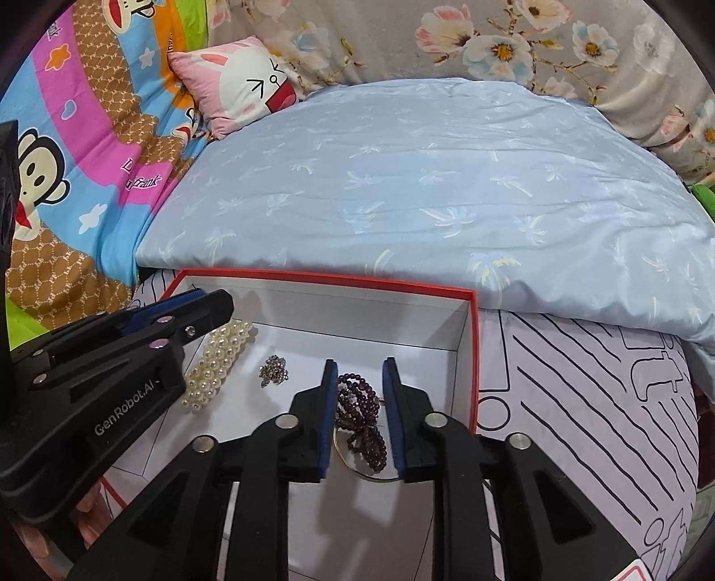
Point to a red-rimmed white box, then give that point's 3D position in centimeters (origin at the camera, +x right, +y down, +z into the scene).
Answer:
(474, 340), at (5.6, 1.9, 12.6)

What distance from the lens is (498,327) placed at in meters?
0.194

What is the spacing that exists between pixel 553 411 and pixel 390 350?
12.9 centimetres

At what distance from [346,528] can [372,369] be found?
0.112 meters

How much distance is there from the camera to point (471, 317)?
0.447ft

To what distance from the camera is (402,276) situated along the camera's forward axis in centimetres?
19.9

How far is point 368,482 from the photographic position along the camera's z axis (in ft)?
0.466

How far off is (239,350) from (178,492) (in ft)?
0.581

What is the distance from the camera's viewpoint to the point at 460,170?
28.8cm

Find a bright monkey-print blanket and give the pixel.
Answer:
(67,157)

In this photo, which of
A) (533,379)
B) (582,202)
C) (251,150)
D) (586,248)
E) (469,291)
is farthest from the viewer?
(251,150)

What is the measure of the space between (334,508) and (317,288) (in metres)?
0.141

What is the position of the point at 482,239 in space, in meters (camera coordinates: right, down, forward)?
(0.101, -0.050, 0.207)

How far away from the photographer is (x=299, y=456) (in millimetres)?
68

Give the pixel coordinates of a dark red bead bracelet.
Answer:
(362, 420)

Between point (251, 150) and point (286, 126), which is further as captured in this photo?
point (286, 126)

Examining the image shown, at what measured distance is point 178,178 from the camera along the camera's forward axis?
1.420ft

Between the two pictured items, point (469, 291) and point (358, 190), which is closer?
point (469, 291)

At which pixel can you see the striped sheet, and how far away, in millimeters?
(581, 425), 131 millimeters

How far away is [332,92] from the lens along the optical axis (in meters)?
0.644

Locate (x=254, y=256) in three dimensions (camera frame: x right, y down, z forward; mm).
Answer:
(-95, -40, 238)
